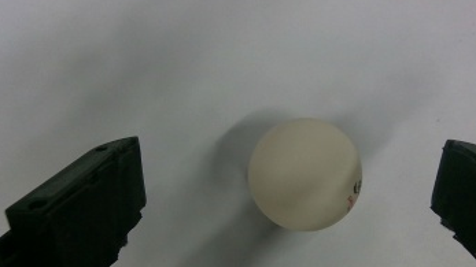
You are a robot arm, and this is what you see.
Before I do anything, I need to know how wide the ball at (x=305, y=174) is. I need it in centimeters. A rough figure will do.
about 4cm
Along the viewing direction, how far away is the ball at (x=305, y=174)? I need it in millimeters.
about 89mm
